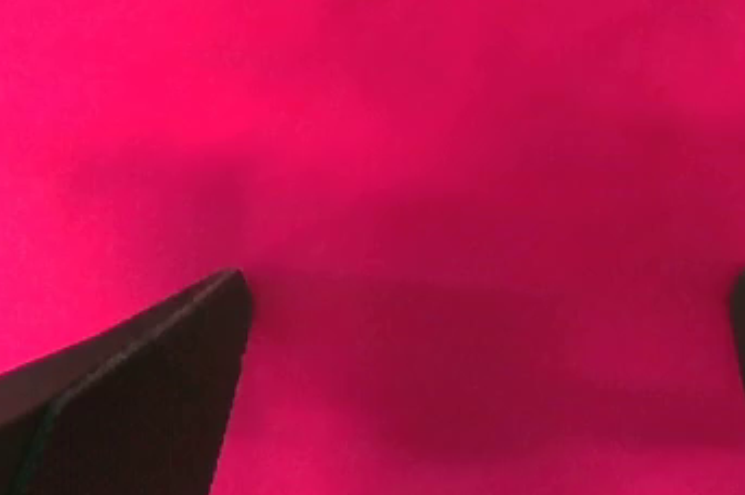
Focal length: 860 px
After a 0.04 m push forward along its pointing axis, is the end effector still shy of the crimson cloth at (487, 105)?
no
